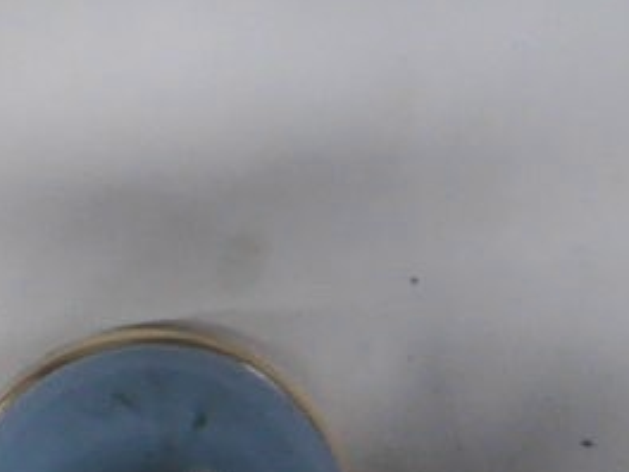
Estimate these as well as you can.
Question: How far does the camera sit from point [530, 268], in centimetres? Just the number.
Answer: 20.4

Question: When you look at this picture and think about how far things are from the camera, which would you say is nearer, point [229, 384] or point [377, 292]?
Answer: point [229, 384]

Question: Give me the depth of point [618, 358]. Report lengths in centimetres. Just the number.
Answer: 20.5

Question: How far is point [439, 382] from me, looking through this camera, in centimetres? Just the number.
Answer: 19.9

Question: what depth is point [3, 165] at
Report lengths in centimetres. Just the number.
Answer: 19.1

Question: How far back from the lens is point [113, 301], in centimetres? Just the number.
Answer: 19.2

